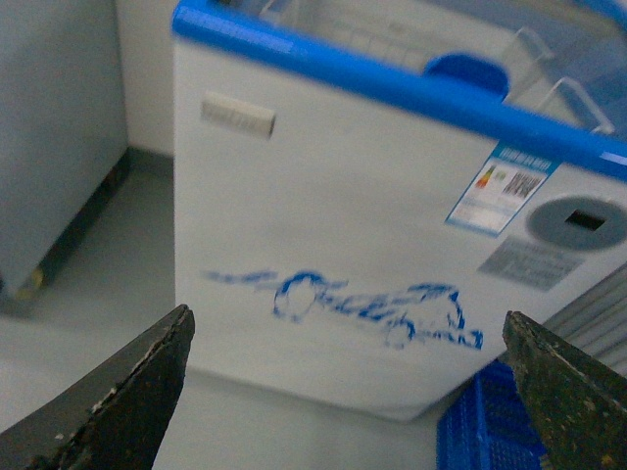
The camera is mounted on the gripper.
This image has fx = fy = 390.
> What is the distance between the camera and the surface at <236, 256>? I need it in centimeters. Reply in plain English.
It's about 46.4 cm away.
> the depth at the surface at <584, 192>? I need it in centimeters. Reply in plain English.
33.9 cm, roughly.
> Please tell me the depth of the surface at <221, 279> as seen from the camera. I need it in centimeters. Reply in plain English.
50.0 cm or so.
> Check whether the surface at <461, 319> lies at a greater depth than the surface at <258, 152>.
Yes.
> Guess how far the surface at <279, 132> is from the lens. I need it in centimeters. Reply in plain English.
I'd estimate 33.6 cm.
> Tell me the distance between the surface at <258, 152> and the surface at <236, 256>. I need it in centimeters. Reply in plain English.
Estimated: 15.4 cm.
